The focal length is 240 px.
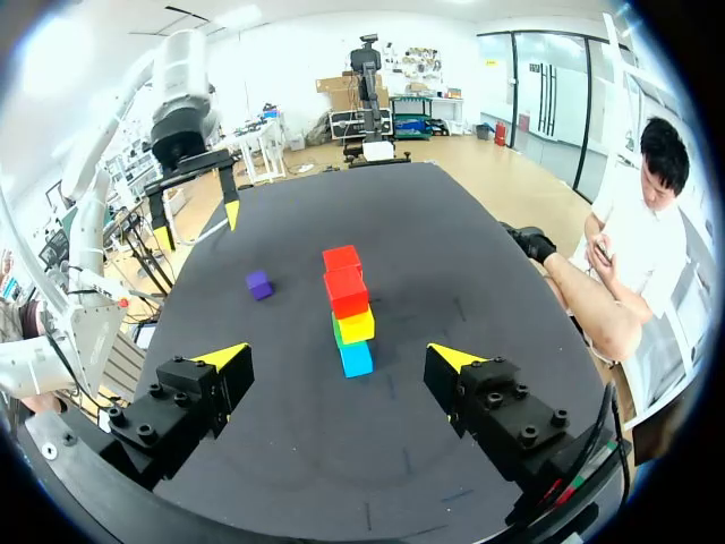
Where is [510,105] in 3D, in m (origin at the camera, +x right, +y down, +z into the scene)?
(3.040, -2.934, 2.936)

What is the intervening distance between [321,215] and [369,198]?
123 millimetres

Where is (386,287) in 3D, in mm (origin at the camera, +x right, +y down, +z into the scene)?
(58, 34, 342)

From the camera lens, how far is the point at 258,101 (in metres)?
3.185

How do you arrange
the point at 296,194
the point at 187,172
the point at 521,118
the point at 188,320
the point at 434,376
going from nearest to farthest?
1. the point at 434,376
2. the point at 187,172
3. the point at 188,320
4. the point at 296,194
5. the point at 521,118

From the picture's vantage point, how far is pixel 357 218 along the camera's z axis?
0.482 metres

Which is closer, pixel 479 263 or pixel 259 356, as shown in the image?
pixel 259 356

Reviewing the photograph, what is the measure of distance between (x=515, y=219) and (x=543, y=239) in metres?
1.515

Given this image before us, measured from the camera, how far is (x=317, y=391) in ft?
0.781

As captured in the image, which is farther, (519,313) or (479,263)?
(479,263)

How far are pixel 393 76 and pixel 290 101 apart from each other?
1.888m

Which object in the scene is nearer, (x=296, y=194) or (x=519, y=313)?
(x=519, y=313)

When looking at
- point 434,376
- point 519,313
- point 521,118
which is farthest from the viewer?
point 521,118

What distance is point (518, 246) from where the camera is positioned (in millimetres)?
370

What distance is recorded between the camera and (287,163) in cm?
322.5

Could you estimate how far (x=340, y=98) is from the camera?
10.325ft

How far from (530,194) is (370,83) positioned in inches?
84.46

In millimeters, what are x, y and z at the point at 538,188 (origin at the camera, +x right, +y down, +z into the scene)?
(2390, -933, 2166)

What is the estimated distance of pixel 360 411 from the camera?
0.710ft

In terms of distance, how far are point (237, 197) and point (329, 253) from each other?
15.5 centimetres

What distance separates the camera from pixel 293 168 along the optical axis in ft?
9.932

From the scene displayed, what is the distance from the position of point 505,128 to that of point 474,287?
4905 millimetres

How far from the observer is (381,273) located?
362 mm
